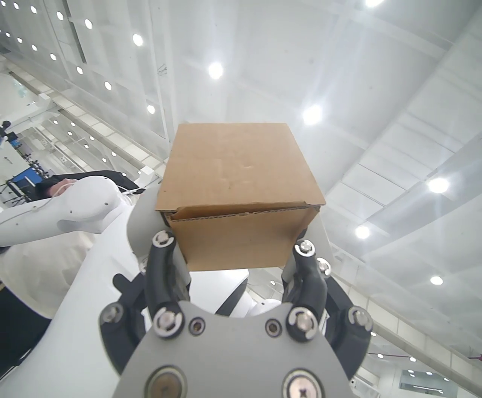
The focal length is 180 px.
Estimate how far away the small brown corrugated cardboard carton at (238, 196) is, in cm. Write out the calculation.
Real size ≈ 7.9 cm
Edge pixels: (158, 198), (322, 194)
Apparent size = sqrt((322 - 158)^2 + (198 - 194)^2) = 164 px
Distance from the camera = focal length * real size / apparent size = 180 * 7.9 / 164 = 8.7 cm
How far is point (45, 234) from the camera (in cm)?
38.3
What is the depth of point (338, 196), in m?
3.50
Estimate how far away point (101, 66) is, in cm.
449.8
